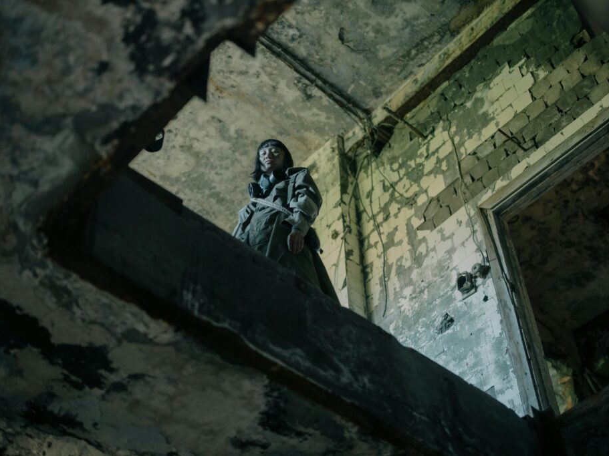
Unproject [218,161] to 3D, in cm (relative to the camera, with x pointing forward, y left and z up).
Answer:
(915, 106, 83)

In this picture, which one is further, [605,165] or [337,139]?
[337,139]

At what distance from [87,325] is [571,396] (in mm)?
6847

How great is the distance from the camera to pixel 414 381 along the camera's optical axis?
3.41 metres

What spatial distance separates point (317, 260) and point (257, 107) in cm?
445

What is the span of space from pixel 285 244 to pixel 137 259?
6.00 ft

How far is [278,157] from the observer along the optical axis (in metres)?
5.09

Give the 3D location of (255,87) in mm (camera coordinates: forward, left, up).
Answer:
(8519, 564, 1623)

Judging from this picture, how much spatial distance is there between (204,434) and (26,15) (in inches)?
71.9

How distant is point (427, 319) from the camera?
233 inches

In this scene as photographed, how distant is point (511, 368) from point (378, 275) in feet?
6.90

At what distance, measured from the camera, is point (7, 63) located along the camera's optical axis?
2.23 meters

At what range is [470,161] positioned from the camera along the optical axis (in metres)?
6.54

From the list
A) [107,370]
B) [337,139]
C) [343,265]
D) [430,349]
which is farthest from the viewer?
[337,139]

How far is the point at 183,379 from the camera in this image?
289 centimetres

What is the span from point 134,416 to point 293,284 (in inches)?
33.6

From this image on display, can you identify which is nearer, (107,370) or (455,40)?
(107,370)

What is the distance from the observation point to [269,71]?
8.35 meters

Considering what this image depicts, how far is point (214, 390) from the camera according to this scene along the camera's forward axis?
294 cm

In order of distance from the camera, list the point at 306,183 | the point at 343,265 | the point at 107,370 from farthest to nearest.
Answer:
the point at 343,265
the point at 306,183
the point at 107,370

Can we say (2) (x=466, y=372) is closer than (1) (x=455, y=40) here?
Yes

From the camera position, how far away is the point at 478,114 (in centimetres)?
688

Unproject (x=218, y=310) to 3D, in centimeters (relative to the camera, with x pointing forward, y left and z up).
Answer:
(276, 32, -31)
